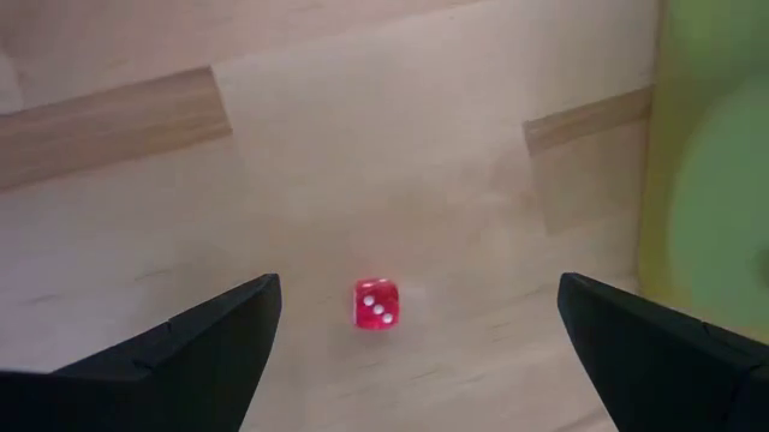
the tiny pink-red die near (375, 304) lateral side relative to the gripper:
left
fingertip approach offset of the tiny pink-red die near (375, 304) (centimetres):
1
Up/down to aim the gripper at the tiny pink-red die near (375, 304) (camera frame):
down
